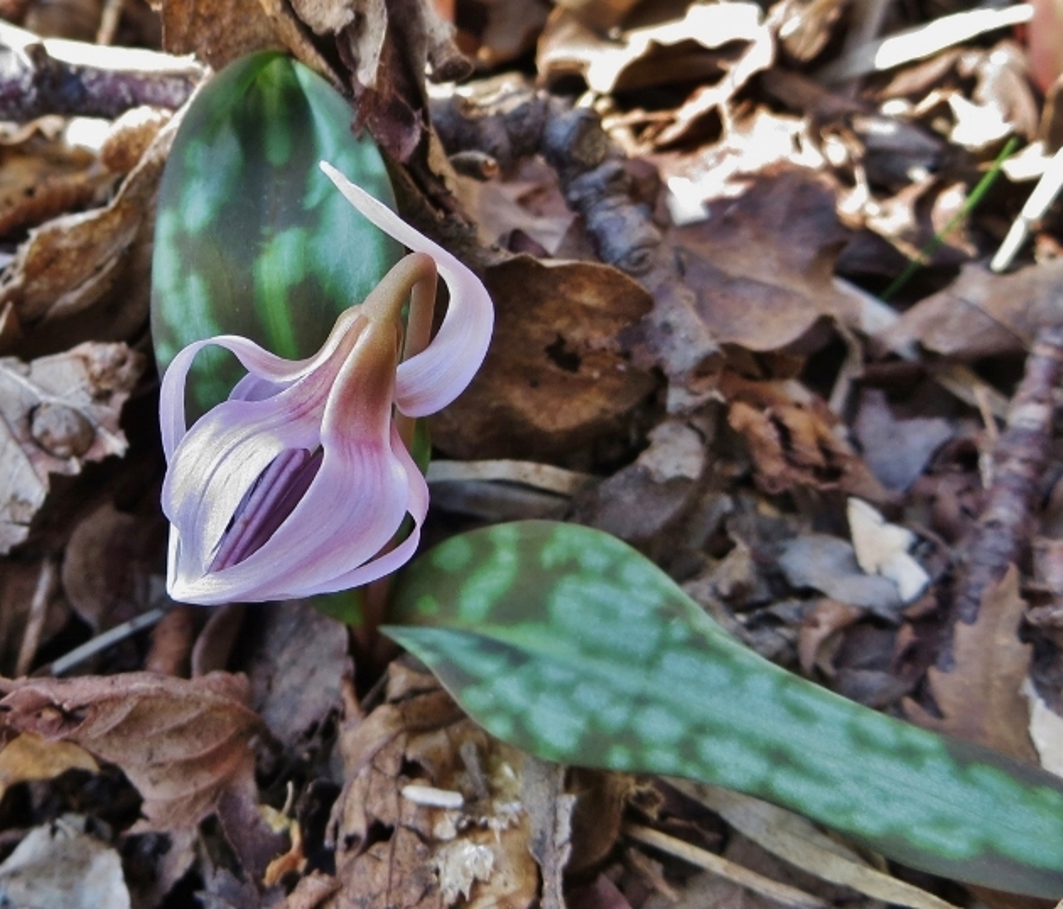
**Has pixel (402, 86) got more than 10 inches of space between it and the camera? Yes or no?**
no

**From this vantage point, how far off is the spotted green leaf at pixel (260, 221)? Answer in inches.**
~6.3 inches

**Out of the twig at pixel (596, 204) and the pink flower, which is closer in?**
the pink flower

**What's the distance to the flower petal at pixel (334, 491) from the camera position? Answer in inches.**
~5.1 inches

**I need to know: is pixel (1003, 208) nearer the camera than the pale dry stick at pixel (512, 474) is? Yes or no?**
no

**Find the distance between the pink flower at pixel (318, 442) and the spotted green leaf at pixel (260, 221). Answer in inches.**
~1.4 inches

**Need the farther of pixel (420, 58) and pixel (1009, 14) from the camera.**
pixel (1009, 14)

**Measure how far the pale dry stick at pixel (512, 474) and the twig at pixel (596, 204) are from each other. Answer in inches.**
~1.5 inches

